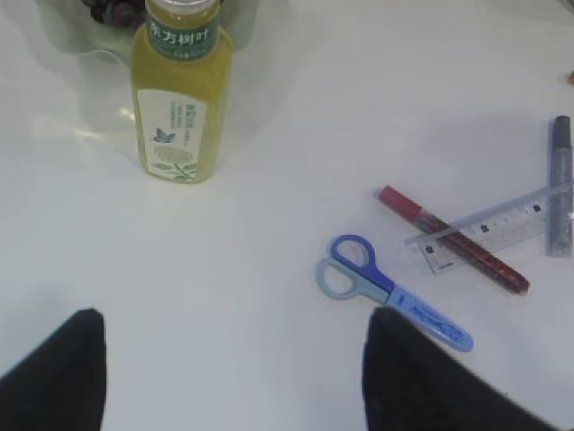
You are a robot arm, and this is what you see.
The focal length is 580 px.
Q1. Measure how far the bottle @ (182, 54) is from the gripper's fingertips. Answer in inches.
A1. approximately 9.2 inches

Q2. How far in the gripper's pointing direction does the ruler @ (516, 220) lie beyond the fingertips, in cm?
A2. approximately 32.6 centimetres

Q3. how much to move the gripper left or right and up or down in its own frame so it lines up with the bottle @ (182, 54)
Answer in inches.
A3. 1.1 inches to the left, 1.2 inches up

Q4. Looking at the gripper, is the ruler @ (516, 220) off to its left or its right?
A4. right

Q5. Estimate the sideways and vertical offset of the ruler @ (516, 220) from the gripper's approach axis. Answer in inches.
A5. 8.9 inches to the right, 4.4 inches down

